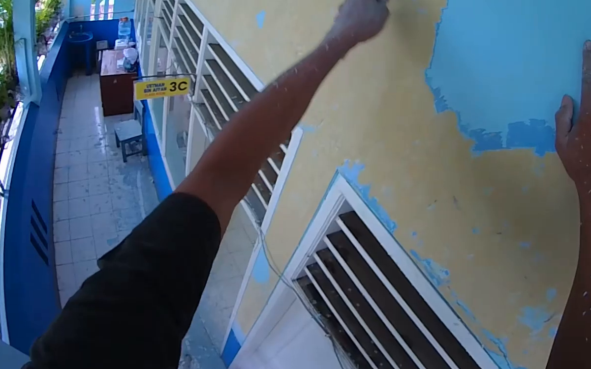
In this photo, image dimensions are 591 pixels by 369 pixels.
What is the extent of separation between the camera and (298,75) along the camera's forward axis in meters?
0.35

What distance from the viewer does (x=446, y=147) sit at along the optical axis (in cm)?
43.5

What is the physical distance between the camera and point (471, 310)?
43.2cm

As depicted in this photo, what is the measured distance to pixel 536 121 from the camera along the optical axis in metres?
0.31

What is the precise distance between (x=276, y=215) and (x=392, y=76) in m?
0.60

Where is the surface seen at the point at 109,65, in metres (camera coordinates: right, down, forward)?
(-3.503, -2.084, 4.521)

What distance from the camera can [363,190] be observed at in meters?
0.62

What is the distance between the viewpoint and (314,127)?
0.71 m

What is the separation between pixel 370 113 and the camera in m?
0.56

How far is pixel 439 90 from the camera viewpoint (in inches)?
16.72

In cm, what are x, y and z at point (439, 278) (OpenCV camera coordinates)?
(25.7, 17.8, 48.7)

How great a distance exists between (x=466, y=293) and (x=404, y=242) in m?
0.16

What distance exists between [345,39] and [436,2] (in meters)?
0.19

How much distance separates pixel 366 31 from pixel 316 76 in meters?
0.11

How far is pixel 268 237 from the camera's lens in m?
1.04

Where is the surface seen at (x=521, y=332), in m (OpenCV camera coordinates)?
(0.366, 0.266, 0.354)
